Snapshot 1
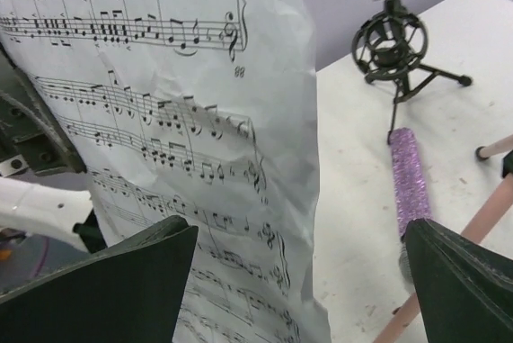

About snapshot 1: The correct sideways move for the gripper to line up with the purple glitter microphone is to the right.
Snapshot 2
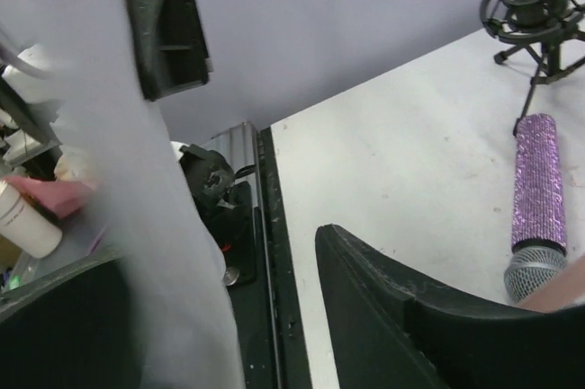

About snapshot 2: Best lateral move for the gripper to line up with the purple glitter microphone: right.
